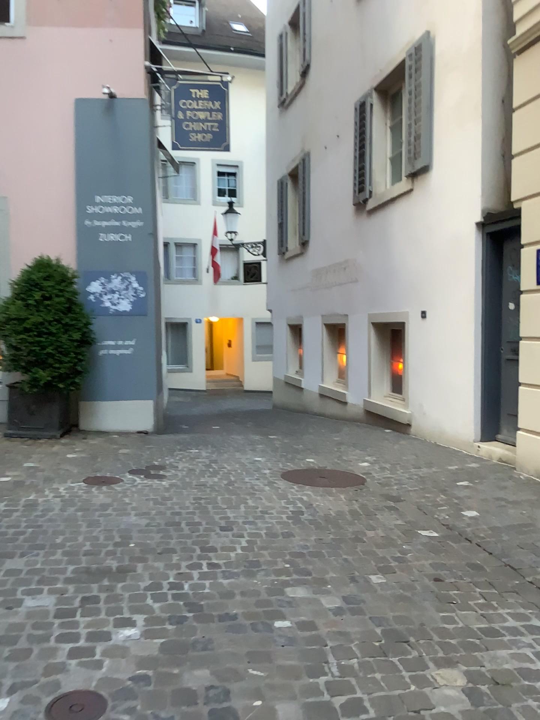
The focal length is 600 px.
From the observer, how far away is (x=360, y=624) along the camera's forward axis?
244cm

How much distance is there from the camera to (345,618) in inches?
97.5

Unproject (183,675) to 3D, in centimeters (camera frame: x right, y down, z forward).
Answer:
(-29, 110, 203)

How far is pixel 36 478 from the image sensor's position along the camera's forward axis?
4512mm

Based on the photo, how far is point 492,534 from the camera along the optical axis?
3.53 meters

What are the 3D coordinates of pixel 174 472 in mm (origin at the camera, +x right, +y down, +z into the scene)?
(-780, 994, 4914)

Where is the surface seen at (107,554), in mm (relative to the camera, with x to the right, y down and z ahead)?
(-821, 1024, 3018)

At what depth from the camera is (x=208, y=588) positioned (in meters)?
2.70

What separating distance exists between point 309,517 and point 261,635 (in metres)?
1.50

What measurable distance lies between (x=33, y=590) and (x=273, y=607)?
105 cm

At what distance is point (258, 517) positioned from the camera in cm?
375

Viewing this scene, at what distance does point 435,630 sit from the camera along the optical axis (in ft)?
7.94

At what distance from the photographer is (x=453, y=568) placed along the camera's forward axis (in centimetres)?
304

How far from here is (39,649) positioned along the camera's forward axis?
2.14 m
